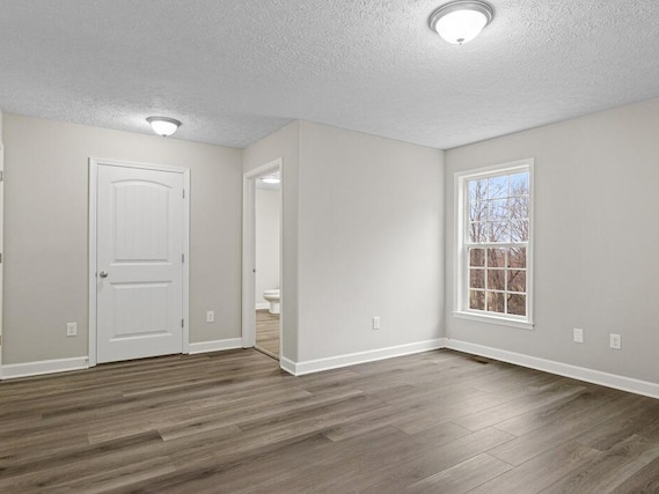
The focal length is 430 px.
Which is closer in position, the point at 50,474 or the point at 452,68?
the point at 50,474

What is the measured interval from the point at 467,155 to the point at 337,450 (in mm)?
3686

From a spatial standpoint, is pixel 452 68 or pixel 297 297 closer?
pixel 452 68

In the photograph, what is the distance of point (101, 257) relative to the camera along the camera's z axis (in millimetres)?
4454

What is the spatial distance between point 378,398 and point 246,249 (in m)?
2.61

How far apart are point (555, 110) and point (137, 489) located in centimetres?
412

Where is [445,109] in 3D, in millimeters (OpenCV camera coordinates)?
(1036, -1231, 3763)

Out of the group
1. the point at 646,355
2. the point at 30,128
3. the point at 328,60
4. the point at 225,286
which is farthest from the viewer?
the point at 225,286

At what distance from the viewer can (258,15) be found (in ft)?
7.61

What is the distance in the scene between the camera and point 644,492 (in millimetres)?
2039

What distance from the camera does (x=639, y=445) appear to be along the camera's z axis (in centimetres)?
251

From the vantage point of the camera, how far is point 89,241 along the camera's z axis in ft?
14.4

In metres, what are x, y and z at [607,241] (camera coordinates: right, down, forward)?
(2.45, -0.05, 3.66)

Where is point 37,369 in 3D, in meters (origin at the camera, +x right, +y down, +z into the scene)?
(-2.73, 1.15, 4.10)

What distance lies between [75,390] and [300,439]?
85.5 inches

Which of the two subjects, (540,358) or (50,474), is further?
(540,358)

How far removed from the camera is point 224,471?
229cm

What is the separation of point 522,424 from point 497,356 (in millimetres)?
1764

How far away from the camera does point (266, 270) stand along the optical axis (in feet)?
28.5

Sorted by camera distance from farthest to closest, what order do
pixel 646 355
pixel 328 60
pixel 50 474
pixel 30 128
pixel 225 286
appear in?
1. pixel 225 286
2. pixel 30 128
3. pixel 646 355
4. pixel 328 60
5. pixel 50 474

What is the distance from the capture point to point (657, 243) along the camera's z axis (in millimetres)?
3343

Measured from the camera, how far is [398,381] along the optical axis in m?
3.83

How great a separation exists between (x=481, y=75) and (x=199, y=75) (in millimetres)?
2035
